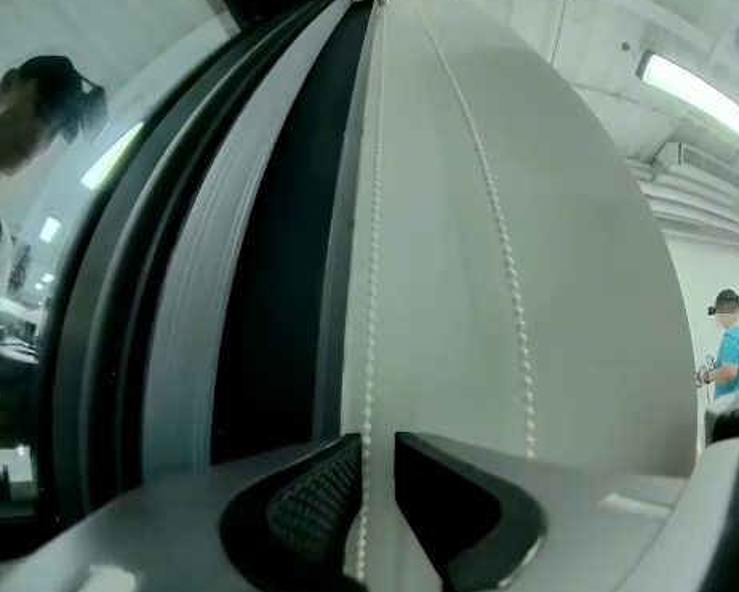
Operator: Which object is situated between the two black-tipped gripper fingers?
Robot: A strand of beaded chain is situated between the two fingers.
Operator: What's the range from the camera to the point located at 576,232?
Robot: 13.1 cm
Operator: The surface at 503,288 is it farther from camera than the surface at 218,314?
Robot: yes
Operator: What is the range offset of the surface at 506,340 behind the surface at 168,351?
Robot: 4.0 cm
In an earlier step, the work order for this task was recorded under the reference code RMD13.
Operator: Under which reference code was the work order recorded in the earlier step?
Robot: RMD13
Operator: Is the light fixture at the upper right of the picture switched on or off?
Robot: The light fixture is switched on.
Operator: Distance, the point located at 576,232 to the surface at 538,461?
Robot: 14.8 cm
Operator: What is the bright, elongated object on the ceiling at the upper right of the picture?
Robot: A ceiling light
